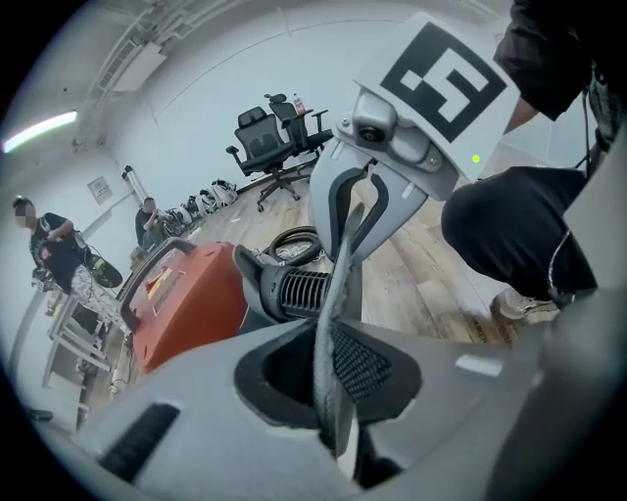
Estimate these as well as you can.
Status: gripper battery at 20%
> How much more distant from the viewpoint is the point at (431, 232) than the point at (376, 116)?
54.8cm
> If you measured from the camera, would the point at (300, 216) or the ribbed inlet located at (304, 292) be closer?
the ribbed inlet located at (304, 292)
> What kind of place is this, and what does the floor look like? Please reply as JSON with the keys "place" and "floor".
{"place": "indoor room with white walls", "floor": "wood-look planks"}
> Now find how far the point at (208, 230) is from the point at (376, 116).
229.1cm
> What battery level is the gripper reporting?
20%
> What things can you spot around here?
I can see office chairs, a red-orange object with a ribbed dark part, a gripper, a card with a square marker, and a few people.
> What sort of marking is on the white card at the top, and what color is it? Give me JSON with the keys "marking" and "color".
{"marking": "square blocky marker pattern", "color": "black"}
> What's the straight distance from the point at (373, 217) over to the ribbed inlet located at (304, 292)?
9.8cm
